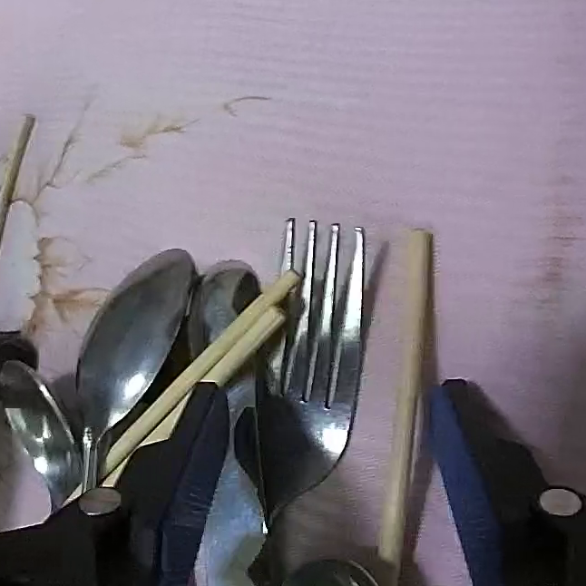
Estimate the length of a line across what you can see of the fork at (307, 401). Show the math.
Real size ≈ 6.3 cm
Endpoints: (284, 508), (340, 253)
Apparent size = √((340 - 284)² + (508 - 253)²) = 261 px
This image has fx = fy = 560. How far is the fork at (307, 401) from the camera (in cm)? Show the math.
Distance = focal length · real size / apparent size = 560 · 6.3 / 261 = 13.5 cm
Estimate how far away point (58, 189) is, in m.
0.191
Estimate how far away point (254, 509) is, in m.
0.118
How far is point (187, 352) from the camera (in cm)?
14.4
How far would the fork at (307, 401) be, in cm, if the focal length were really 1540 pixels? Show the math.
Distance = focal length · real size / apparent size = 1540 · 6.3 / 261 = 37.2 cm
